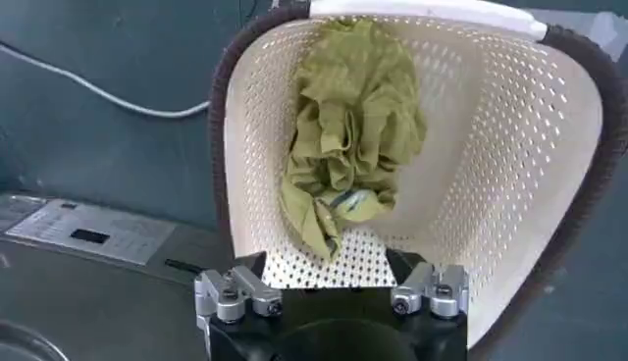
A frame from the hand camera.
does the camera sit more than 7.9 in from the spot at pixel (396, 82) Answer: yes
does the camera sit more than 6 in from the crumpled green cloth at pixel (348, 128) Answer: yes
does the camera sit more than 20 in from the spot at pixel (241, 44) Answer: no
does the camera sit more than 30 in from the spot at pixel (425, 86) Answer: no
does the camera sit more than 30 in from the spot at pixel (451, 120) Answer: no
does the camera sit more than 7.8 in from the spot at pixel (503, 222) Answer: yes
